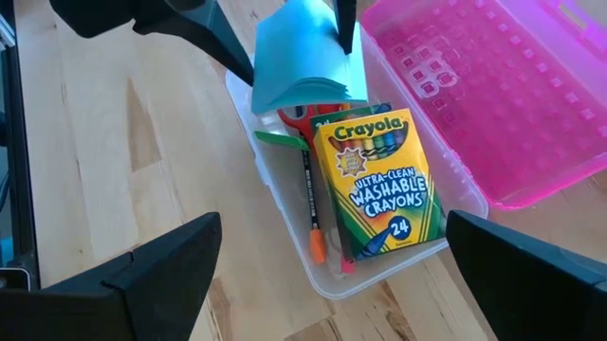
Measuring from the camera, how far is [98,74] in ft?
1.152

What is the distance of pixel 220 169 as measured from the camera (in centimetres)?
28.4

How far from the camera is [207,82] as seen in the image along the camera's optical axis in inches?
12.67

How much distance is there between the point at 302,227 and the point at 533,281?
0.193 m

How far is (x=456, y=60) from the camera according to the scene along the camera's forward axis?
11.17 inches

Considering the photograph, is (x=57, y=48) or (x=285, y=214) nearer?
(x=285, y=214)

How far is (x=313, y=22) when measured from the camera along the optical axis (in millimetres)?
179

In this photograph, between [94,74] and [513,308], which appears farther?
[94,74]

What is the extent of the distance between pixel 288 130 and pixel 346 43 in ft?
0.368

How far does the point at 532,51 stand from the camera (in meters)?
0.271

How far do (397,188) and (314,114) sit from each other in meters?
0.095

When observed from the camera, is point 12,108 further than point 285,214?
Yes

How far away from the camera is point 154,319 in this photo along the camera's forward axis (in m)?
0.068

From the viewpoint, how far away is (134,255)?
0.072m

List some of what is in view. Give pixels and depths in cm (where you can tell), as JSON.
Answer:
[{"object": "pencil", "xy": [310, 208], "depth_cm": 25.6}, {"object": "yellow-green crayon box", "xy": [380, 180], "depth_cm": 21.3}, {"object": "clear plastic box", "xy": [284, 205]}]

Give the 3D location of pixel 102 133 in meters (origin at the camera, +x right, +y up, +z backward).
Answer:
(-0.215, 0.041, -0.319)

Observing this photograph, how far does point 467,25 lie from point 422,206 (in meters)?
0.201

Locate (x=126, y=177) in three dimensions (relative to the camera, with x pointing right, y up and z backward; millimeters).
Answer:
(-175, -5, -296)
